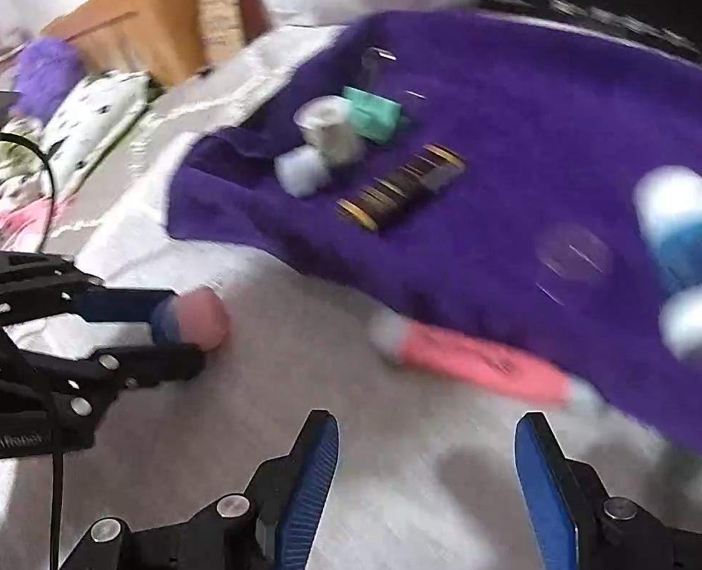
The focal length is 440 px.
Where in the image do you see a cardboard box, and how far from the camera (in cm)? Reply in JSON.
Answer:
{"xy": [144, 13], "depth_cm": 72.4}

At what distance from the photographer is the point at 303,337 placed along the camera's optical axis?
0.197 meters

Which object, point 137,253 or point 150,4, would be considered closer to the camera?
point 137,253

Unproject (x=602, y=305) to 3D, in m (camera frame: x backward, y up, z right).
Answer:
(-0.156, -0.008, 0.100)

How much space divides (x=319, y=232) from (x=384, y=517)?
114mm

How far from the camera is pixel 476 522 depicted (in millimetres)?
131

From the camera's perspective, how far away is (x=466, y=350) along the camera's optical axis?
15.6cm

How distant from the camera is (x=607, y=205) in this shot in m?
0.182

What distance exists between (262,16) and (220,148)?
0.620 metres

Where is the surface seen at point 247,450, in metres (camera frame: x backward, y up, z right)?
(-0.171, -0.067, -0.045)

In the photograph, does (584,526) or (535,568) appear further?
(535,568)

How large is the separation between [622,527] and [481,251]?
5.54 inches

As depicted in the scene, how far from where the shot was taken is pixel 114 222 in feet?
0.996

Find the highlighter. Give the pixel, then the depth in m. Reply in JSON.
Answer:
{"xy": [476, 360], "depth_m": 0.153}

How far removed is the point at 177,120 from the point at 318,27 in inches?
6.78

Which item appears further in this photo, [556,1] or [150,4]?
[150,4]

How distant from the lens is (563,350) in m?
0.131

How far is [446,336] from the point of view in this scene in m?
0.162

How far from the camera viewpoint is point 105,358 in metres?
0.161
